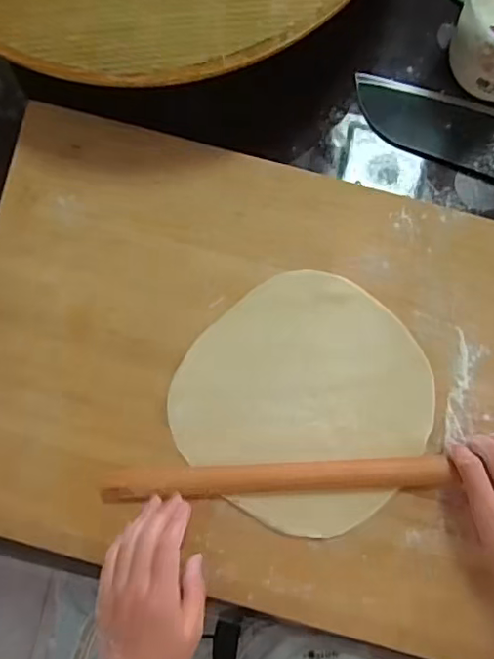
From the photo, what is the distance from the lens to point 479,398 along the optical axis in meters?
0.502

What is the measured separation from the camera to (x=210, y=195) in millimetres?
521

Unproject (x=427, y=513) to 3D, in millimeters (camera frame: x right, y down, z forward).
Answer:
(166, 169, 492)

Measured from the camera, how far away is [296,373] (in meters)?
0.514

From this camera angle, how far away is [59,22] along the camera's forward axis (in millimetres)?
441

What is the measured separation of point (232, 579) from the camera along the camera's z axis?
19.94 inches

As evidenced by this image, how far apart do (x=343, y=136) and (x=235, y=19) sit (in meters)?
0.160

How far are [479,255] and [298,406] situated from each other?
0.220m

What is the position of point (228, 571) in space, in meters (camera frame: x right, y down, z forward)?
(-0.017, 0.227, 0.507)

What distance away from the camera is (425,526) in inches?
19.46

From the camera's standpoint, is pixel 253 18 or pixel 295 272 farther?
pixel 295 272

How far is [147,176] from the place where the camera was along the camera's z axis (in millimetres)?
533

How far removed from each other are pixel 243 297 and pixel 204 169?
0.405 ft

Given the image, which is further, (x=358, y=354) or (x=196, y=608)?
(x=358, y=354)

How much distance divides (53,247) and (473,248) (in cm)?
39.7

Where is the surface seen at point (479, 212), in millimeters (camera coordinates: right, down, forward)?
(229, -115, 537)

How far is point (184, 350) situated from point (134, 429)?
0.088 m

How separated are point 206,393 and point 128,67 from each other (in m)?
0.278

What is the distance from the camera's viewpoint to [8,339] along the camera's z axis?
53.9 cm

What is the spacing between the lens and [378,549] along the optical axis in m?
0.500

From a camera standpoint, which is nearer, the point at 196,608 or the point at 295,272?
the point at 196,608
